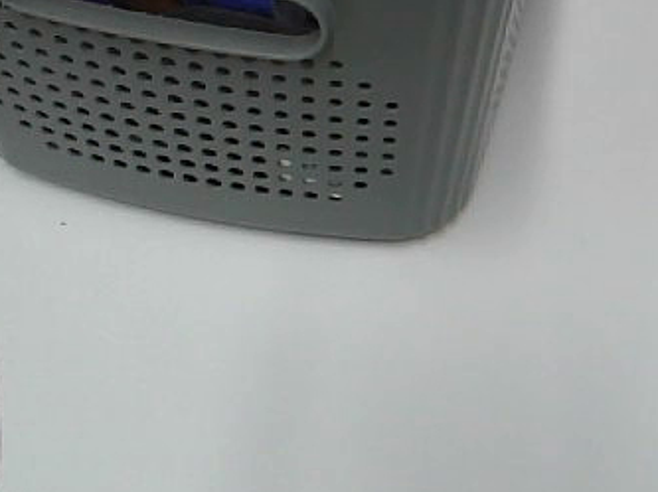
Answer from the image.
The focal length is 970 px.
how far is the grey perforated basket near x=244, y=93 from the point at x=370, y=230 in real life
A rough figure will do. ~10 centimeters.
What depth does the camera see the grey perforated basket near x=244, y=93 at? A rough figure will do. ~36 centimeters.
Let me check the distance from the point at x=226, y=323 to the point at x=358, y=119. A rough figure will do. ~11 centimeters.
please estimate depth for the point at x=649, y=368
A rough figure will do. ~40 centimeters.
